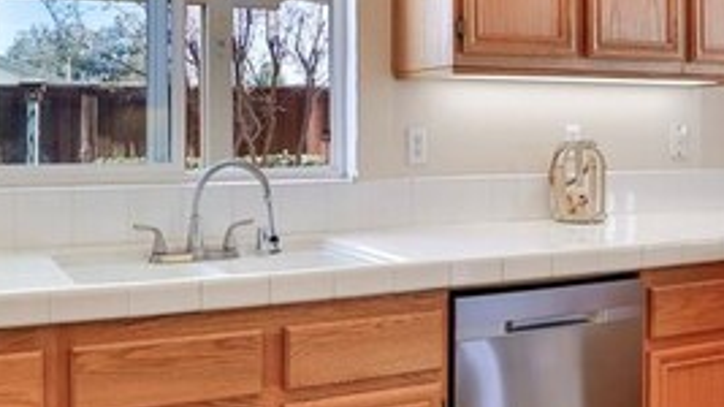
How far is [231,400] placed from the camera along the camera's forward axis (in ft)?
5.85

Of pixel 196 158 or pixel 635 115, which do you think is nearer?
pixel 196 158

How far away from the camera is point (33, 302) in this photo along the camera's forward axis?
1556 millimetres

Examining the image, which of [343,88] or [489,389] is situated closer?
[489,389]

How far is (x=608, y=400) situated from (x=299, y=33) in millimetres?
1313

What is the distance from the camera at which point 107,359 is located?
1646 millimetres

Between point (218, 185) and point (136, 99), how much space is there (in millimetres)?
338

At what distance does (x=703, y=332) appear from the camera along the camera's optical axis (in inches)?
96.9

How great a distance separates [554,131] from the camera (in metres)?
2.97

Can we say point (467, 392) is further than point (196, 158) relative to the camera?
No

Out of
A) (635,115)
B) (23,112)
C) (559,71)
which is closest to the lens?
(23,112)

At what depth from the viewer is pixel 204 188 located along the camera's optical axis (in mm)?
2334

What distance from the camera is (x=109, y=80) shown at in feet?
7.66

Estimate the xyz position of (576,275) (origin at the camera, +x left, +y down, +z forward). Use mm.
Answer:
(-508, 170, 2217)

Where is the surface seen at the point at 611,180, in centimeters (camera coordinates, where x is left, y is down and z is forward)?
(-83, -8, 308)

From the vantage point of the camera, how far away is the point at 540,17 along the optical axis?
255cm

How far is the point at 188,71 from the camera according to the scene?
7.95 feet

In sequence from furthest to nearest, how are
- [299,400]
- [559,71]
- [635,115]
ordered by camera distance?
[635,115] → [559,71] → [299,400]

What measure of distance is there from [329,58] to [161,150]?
0.60 meters

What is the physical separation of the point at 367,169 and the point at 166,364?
1088 mm

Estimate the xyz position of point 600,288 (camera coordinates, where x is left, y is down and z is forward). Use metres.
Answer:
(-0.57, 0.21, 2.25)

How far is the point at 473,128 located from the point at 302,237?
70 centimetres

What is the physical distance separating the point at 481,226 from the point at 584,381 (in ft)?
2.02
